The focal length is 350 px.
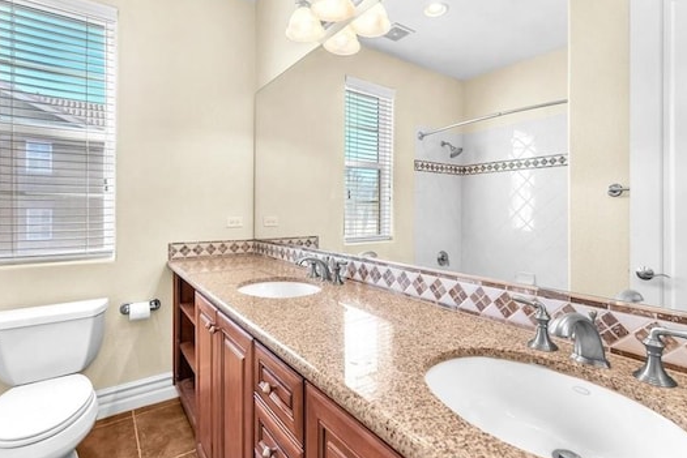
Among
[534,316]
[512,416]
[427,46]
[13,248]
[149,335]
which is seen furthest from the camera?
[149,335]

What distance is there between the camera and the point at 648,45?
75 cm

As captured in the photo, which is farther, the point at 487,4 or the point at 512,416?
the point at 487,4

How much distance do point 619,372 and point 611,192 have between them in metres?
0.40

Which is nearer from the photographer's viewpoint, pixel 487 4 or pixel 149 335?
pixel 487 4

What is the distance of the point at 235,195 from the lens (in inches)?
96.2

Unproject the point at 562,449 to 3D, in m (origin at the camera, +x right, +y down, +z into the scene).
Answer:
(0.42, 0.42, 0.67)

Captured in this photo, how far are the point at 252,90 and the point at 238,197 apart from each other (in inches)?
30.4

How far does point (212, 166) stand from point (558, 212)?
205cm

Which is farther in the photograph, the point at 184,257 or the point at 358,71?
the point at 184,257

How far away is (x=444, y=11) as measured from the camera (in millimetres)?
1213

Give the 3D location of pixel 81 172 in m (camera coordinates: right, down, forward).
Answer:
(-1.44, -0.31, 1.96)

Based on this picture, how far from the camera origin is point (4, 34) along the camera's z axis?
176 cm

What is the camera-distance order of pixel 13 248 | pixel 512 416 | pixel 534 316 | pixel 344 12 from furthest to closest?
1. pixel 13 248
2. pixel 344 12
3. pixel 534 316
4. pixel 512 416

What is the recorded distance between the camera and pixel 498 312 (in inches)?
40.2

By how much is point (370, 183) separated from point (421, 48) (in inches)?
22.8

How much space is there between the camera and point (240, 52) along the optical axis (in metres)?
2.45

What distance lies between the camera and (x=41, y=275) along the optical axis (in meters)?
1.84

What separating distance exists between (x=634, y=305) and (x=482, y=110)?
65 centimetres

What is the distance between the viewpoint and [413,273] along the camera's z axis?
1325 mm

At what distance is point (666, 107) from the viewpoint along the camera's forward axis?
2.39 ft

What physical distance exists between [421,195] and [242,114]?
5.45 ft

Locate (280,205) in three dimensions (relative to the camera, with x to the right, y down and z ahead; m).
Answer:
(-0.40, -0.15, 2.26)
